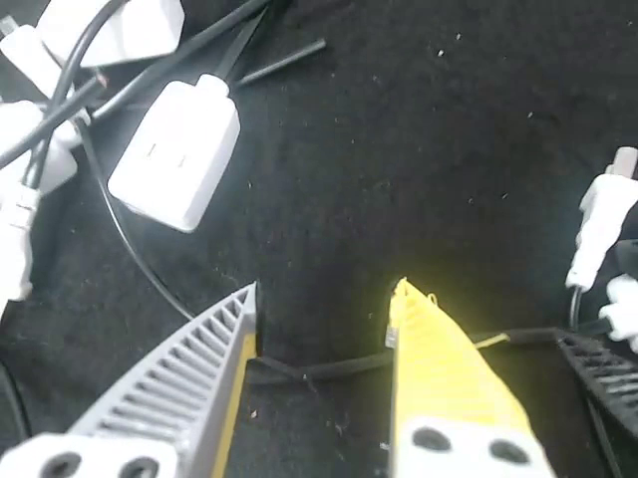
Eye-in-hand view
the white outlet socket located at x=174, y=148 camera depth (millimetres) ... 156
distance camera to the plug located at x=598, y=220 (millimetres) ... 156
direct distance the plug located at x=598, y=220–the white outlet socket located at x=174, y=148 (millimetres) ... 147
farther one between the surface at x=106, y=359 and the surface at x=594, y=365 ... surface at x=106, y=359
